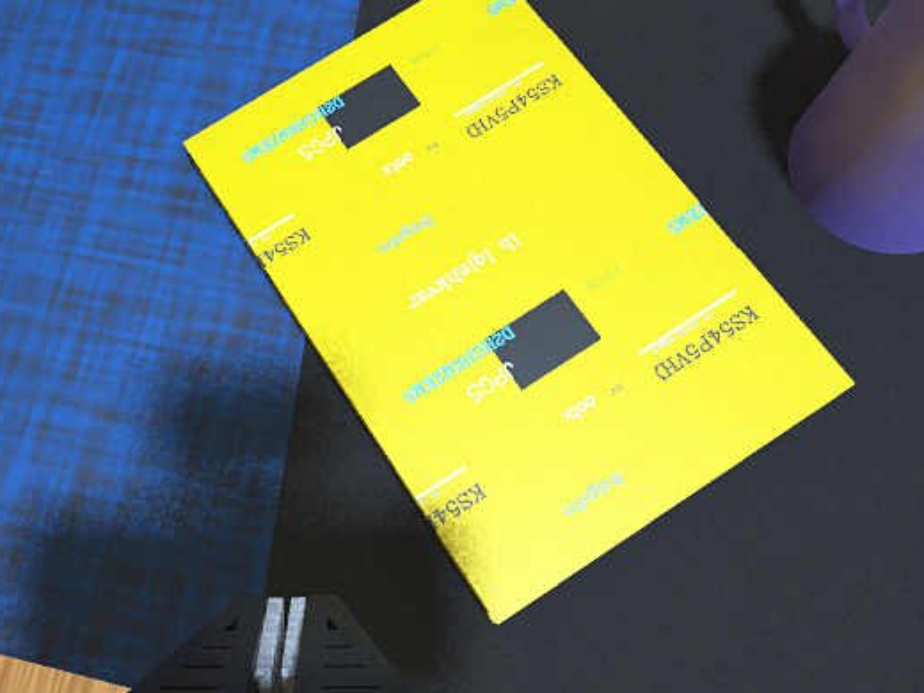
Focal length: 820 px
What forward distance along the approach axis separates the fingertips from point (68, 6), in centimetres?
Around 30.8 cm to go.

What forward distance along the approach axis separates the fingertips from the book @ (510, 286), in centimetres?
Around 20.1 cm to go.

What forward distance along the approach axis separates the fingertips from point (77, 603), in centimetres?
Around 16.2 cm to go.

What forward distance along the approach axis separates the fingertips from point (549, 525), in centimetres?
Around 15.3 cm to go.

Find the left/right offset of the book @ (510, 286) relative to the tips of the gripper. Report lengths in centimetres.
Close to 6.3 cm right.

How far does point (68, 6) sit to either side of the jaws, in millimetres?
That's 122 mm left.

